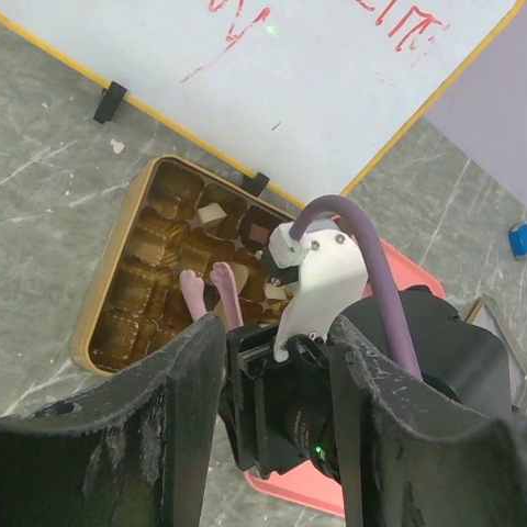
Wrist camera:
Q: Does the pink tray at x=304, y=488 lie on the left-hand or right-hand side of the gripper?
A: right
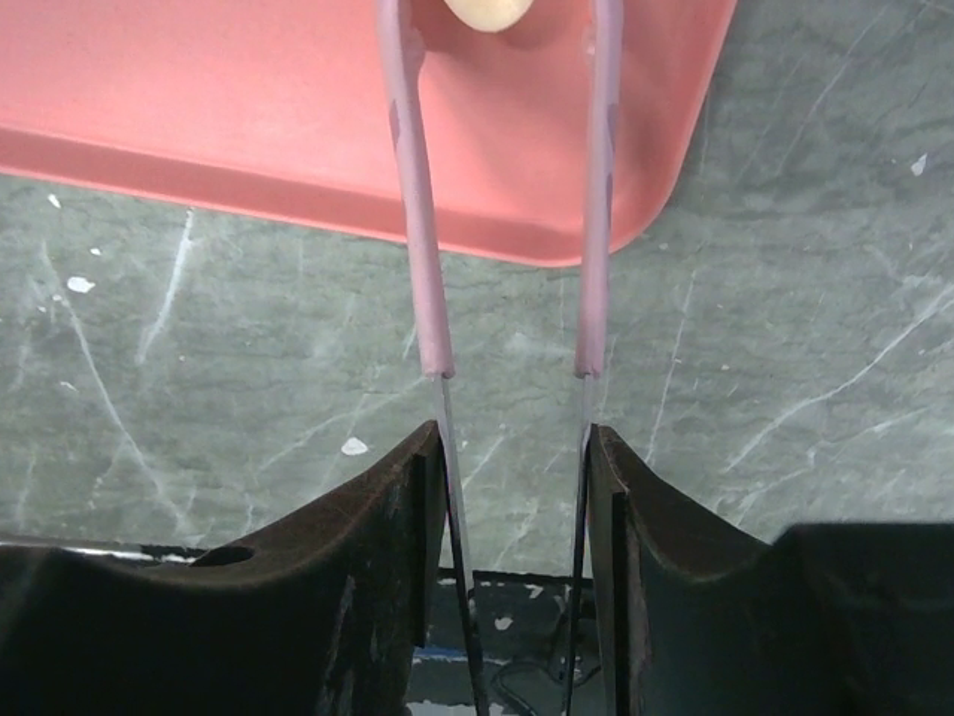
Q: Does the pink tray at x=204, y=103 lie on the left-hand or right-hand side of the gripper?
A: left
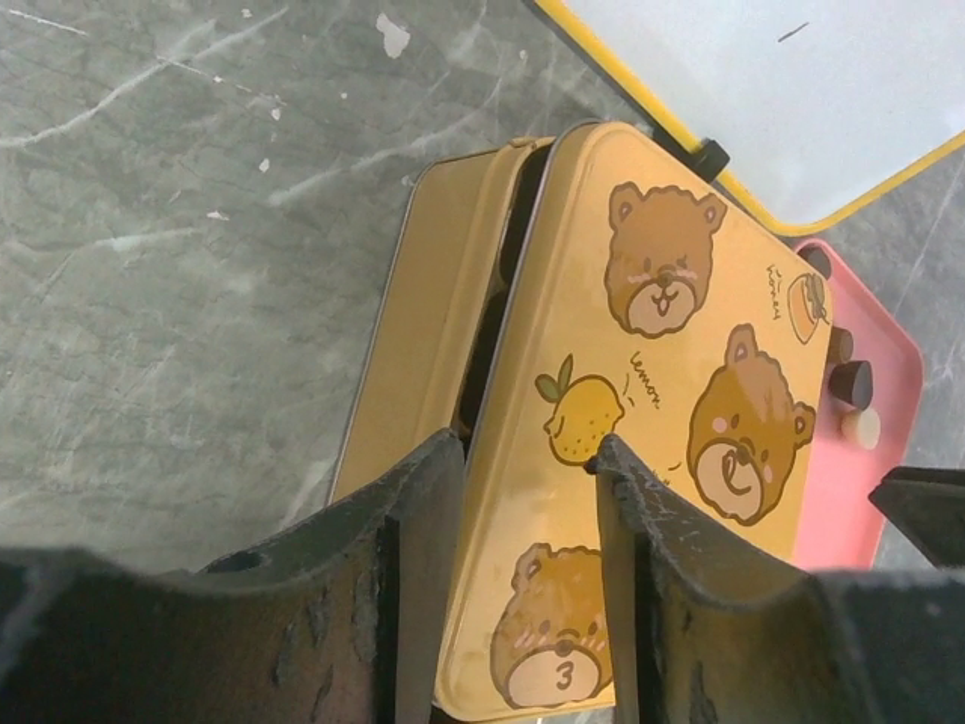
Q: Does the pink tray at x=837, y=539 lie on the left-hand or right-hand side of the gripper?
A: right
